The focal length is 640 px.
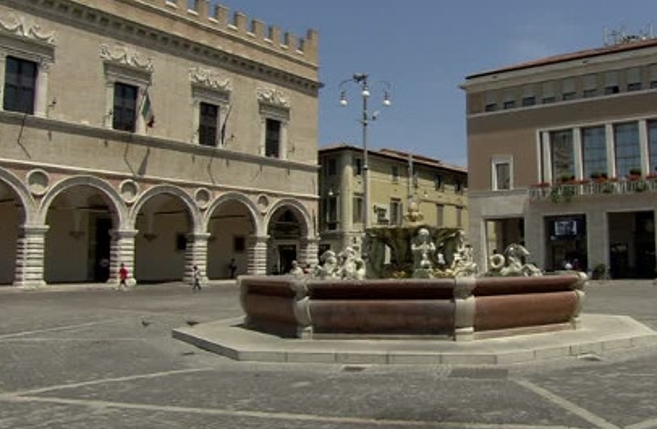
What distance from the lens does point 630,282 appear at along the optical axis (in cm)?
3823

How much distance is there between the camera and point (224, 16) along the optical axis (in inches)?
1575

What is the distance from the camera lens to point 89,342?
12.1 m

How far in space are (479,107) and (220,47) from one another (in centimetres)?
1925

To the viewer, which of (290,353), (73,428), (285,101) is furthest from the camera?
(285,101)

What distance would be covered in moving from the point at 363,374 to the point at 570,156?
3867 centimetres

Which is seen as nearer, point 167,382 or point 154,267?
point 167,382

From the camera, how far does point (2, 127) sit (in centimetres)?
2957

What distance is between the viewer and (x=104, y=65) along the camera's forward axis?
112ft

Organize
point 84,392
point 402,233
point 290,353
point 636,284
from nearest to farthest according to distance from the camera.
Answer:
point 84,392 → point 290,353 → point 402,233 → point 636,284

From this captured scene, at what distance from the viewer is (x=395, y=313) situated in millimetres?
9902

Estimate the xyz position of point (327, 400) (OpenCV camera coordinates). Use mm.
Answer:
(5, 1992, 6967)

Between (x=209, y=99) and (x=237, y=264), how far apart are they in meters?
10.7

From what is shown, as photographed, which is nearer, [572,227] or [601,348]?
[601,348]

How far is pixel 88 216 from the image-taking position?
36866 mm

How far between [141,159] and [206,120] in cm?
546

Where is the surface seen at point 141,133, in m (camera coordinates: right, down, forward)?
(-9.80, -4.31, 35.23)

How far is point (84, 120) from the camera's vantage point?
32.8 meters

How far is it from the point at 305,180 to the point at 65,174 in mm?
16664

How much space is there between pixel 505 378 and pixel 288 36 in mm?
39259

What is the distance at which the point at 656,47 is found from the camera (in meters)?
39.3

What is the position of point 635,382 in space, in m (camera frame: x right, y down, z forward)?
(3.72, 2.04, 7.49)

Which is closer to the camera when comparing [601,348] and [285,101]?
[601,348]
